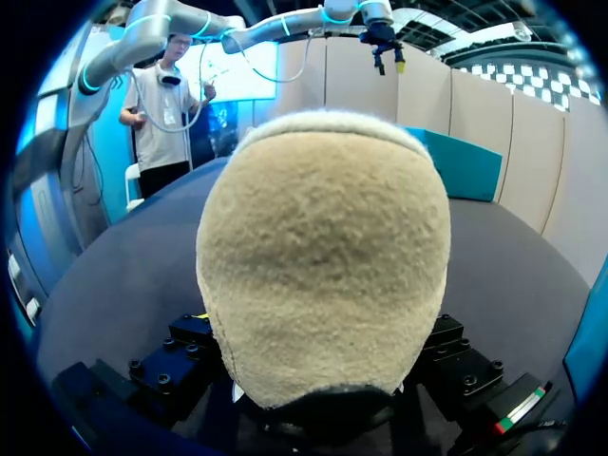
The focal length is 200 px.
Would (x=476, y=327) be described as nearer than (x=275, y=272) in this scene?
No

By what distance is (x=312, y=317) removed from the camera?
4.4 centimetres

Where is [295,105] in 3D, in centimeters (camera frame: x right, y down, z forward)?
(-20.3, -122.8, 163.4)

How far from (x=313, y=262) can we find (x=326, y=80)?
2.015m

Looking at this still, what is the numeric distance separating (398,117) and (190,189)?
1.757m

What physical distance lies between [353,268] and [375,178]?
2.1 cm

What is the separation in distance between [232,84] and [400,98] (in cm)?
152.0

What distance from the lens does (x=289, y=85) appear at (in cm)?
152.8

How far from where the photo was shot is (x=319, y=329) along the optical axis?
0.145 ft

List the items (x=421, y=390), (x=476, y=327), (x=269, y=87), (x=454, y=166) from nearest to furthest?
(x=421, y=390), (x=476, y=327), (x=454, y=166), (x=269, y=87)

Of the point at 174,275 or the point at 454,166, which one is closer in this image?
the point at 174,275

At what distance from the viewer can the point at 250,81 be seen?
1.371m

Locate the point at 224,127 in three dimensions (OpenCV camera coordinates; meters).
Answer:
(-1.008, -1.158, 1.797)

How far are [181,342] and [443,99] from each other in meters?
2.465

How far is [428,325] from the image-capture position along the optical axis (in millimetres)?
50

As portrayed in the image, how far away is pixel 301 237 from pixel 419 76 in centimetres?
219.2

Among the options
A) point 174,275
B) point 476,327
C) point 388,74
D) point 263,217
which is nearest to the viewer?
point 263,217

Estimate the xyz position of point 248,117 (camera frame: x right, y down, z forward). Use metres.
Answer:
(-0.698, -1.186, 1.705)

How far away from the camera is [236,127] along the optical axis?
1.839 m

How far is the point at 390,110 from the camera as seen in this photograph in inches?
57.91

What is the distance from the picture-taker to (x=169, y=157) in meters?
0.864

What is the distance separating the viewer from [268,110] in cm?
167.3
